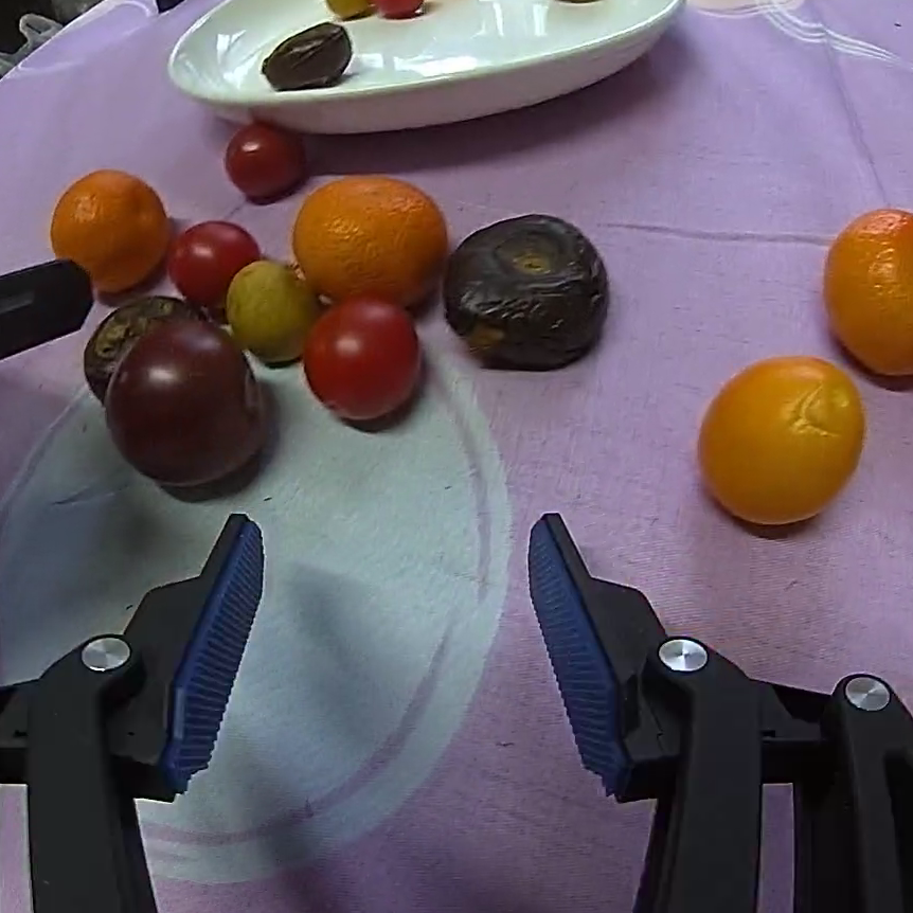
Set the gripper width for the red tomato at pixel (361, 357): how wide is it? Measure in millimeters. Looks like 29 mm.
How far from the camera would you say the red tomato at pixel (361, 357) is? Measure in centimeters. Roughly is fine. Maybe 16 cm.
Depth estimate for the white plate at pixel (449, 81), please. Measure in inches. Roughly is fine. The white plate at pixel (449, 81) sits about 8 in away.
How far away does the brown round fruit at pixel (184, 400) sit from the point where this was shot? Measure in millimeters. It's about 143 mm away.
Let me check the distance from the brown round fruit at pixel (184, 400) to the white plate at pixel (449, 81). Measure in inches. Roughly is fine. I get 5 in.
